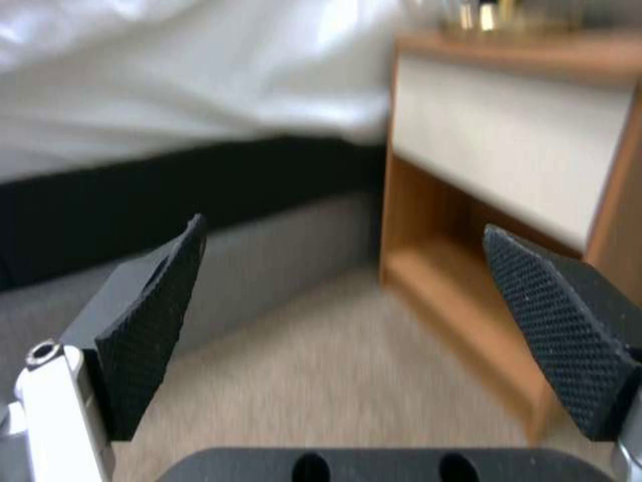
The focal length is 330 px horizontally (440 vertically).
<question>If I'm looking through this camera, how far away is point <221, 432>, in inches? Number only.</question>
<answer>21.5</answer>
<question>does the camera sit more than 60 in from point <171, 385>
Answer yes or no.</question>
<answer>no</answer>
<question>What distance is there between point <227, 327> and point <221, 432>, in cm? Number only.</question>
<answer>18.4</answer>
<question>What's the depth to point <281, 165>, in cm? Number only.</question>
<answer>63.0</answer>
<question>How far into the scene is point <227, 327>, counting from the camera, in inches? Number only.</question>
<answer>27.4</answer>
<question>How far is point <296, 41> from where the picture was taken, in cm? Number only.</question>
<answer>53.8</answer>
